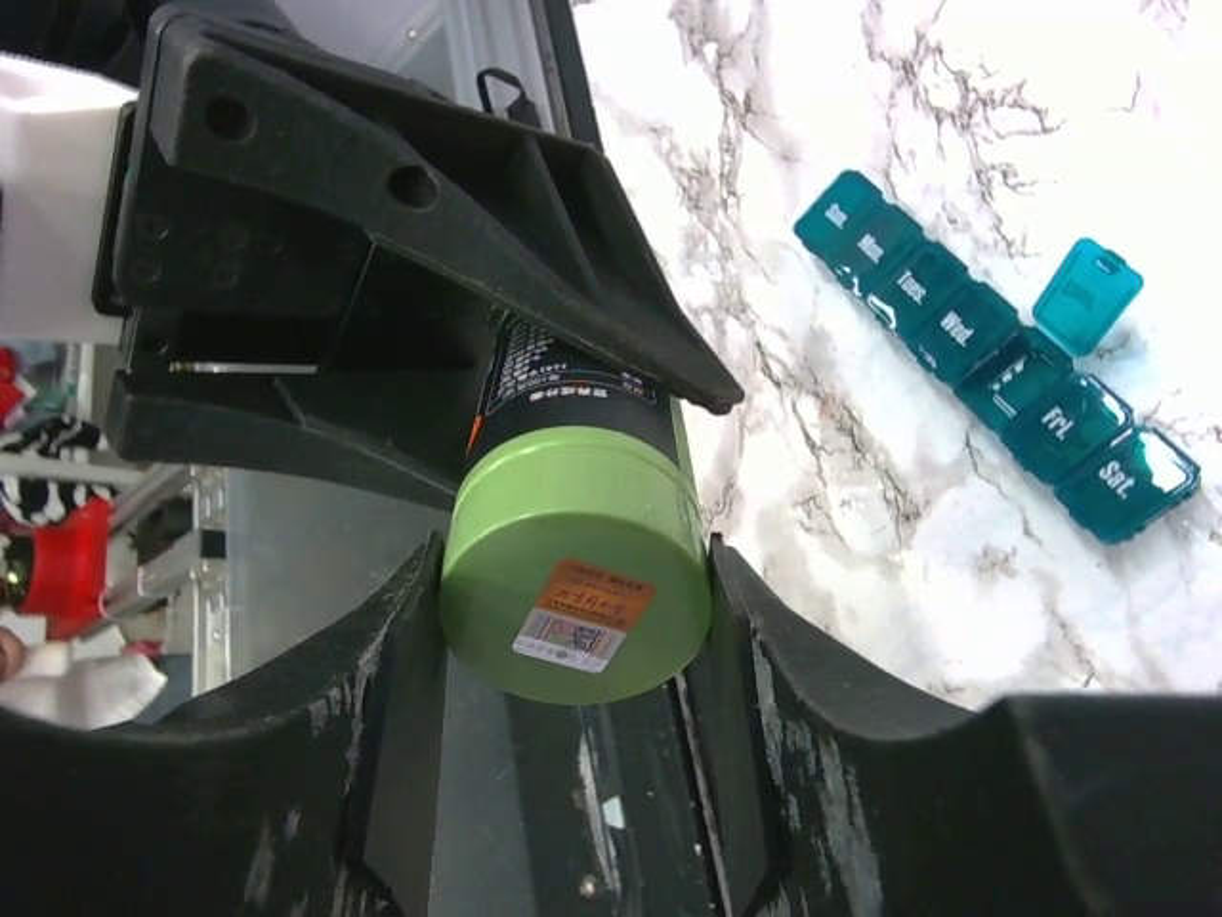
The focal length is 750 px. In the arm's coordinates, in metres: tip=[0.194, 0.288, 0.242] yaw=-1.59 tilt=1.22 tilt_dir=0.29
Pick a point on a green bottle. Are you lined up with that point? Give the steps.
Green bottle: pixel (575, 572)
Spot straight below the gripper: (936, 601)
Gap right in the picture: about 0.014 m, after correcting for the viewing angle (in raw pixels, the point is left of the landing spot)
Gap up in the picture: about -0.005 m, after correcting for the viewing angle (in raw pixels, the point is above the landing spot)
Picture right, in the arm's axes = (cos(yaw), sin(yaw)) = (cos(-1.59), sin(-1.59)) = (-0.019, -1.000)
Picture up, in the arm's axes = (-sin(yaw), cos(yaw)) = (1.000, -0.019)
Move = gap right * picture right + gap up * picture up = 0.014 * (-0.019, -1.000) + (-0.005) * (1.000, -0.019) = (-0.005, -0.014) m
Goal = tip + move = (0.194, 0.288) + (-0.005, -0.014) = (0.189, 0.274) m
Distance to move = sqrt((-0.005)^2 + (-0.014)^2) = 0.015 m
Lined up (within 0.02 m)? 0.015 < 0.02, so yes
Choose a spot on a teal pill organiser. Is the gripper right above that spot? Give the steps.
Teal pill organiser: pixel (1093, 287)
Spot straight below the gripper: (936, 601)
Gap right in the picture: about 0.078 m
Gap up in the picture: about 0.106 m
Picture right, in the arm's axes = (cos(yaw), sin(yaw)) = (cos(-1.59), sin(-1.59)) = (-0.019, -1.000)
Picture up, in the arm's axes = (-sin(yaw), cos(yaw)) = (1.000, -0.019)
Move = gap right * picture right + gap up * picture up = 0.078 * (-0.019, -1.000) + 0.106 * (1.000, -0.019) = (0.105, -0.080) m
Goal = tip + move = (0.194, 0.288) + (0.105, -0.080) = (0.299, 0.208) m
Distance to move = sqrt(0.105^2 + (-0.080)^2) = 0.132 m
Lined up (within 0.02 m)? 0.132 >= 0.02, so no
